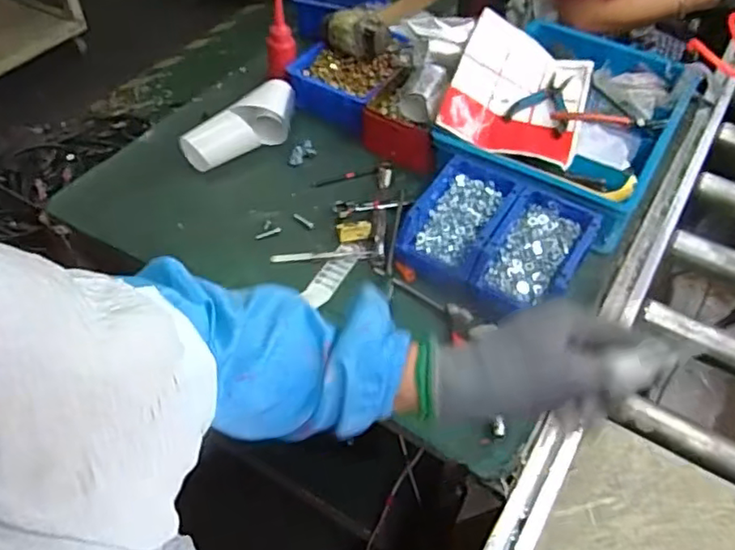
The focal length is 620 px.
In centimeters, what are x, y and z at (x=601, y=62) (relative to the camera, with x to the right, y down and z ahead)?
(38.1, -34.6, 100.9)

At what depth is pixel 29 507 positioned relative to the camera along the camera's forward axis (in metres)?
0.16

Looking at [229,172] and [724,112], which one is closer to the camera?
[229,172]

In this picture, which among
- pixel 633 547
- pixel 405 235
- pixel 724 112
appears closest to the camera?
pixel 633 547

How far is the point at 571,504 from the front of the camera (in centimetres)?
63.0

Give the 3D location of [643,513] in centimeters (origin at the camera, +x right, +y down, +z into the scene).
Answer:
(27.8, 24.1, 62.4)

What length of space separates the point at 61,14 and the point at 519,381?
272.7 cm

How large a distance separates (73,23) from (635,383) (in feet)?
8.99

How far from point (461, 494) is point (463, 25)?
2.271ft

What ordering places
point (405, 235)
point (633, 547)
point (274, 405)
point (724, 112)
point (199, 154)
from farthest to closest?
point (724, 112), point (199, 154), point (405, 235), point (633, 547), point (274, 405)

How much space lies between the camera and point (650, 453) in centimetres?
66.5

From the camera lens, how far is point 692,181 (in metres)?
0.97

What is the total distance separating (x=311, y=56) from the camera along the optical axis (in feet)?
3.26

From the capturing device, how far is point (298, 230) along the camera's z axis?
832 mm

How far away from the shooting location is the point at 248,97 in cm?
92.4

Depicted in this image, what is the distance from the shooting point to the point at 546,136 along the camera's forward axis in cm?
89.0

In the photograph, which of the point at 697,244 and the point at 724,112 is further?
the point at 724,112

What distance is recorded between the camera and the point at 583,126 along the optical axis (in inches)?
35.55

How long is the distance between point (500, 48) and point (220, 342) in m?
0.78

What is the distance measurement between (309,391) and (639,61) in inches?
33.94

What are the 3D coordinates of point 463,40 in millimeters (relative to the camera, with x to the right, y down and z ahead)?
(149, -364, 960)

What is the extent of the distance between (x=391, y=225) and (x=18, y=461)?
0.71 m
